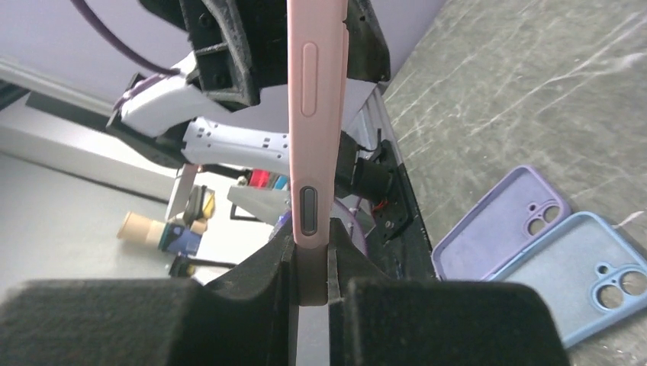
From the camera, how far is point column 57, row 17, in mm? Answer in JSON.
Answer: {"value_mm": 627}
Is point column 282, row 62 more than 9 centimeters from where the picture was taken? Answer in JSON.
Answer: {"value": true}
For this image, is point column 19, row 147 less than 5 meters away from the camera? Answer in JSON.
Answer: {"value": true}
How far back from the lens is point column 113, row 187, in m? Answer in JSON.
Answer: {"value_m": 3.003}
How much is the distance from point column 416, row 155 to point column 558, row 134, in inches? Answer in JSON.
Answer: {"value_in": 8.9}
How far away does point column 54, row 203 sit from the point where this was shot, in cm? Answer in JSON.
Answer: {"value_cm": 270.5}
